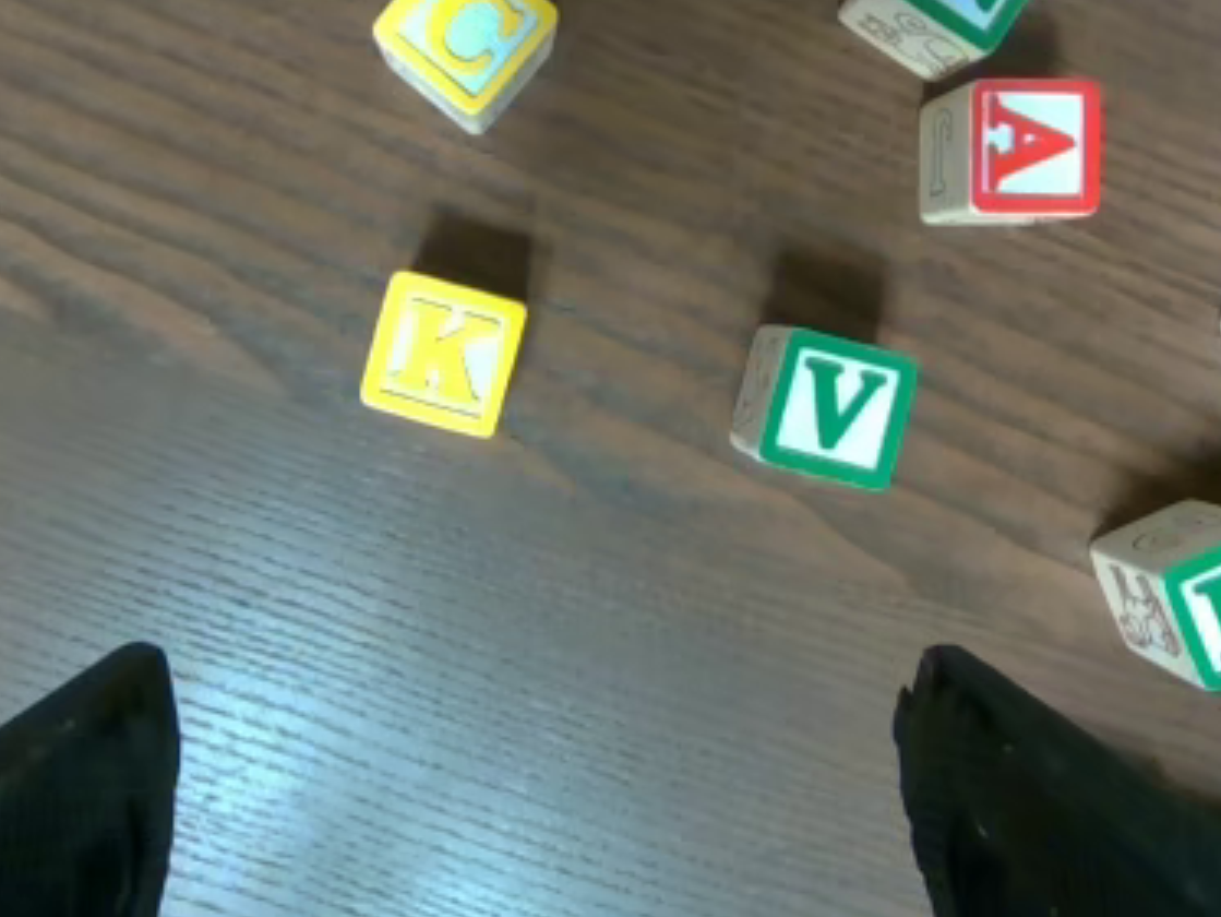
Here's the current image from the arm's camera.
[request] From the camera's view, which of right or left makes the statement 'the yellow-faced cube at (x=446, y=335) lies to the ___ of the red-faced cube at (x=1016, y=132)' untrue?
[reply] right
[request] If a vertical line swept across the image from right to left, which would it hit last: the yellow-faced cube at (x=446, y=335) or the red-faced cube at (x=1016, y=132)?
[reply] the yellow-faced cube
